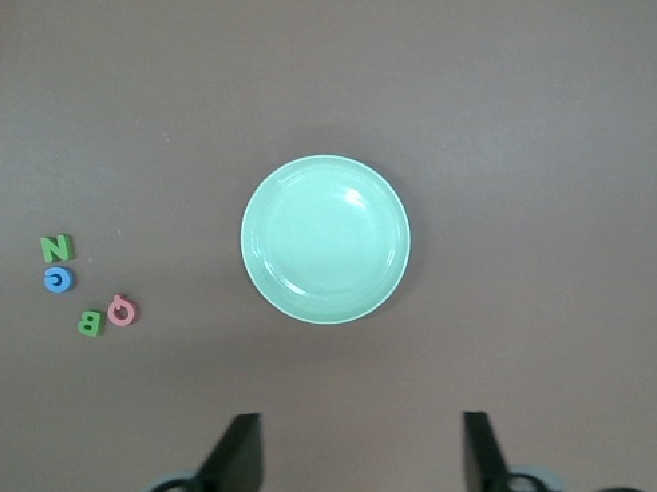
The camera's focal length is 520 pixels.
The true width of the green plate is 197 millimetres.
The camera depth at the green plate is 622 millimetres.
